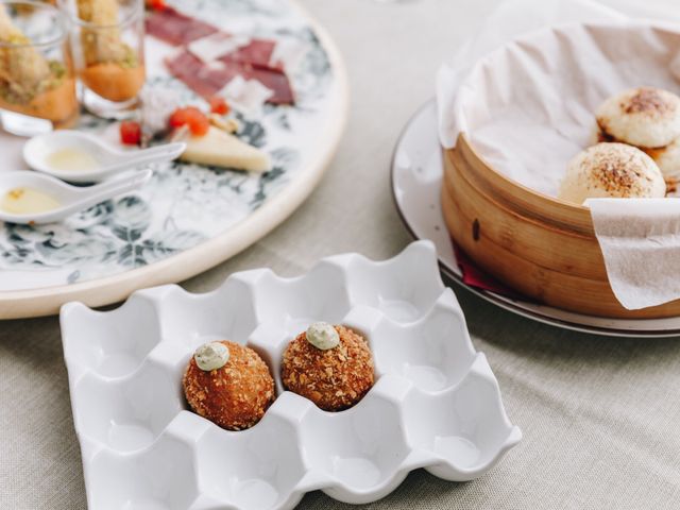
Question: Give the true size of the sesame-topped bun near (612, 174) along its longest axis. Tell me briefly.
Answer: Roughly 5.9 centimeters at its longest.

Question: Give the true size of the sliced tomato near (190, 120) along its longest axis. Tell me briefly.
Answer: Roughly 2.7 centimeters at its longest.

Question: Do you think the cheese wedge near (225, 152) or the breadcrumb-coated ball near (329, 370) is closer to the camera? Tell me briefly.
Answer: Pretty sure it's the breadcrumb-coated ball.

Question: Estimate the breadcrumb-coated ball near (329, 370)'s real width, not how big it looks in the image. Tell me briefly.
Answer: Around 4.6 centimeters, I'd say.

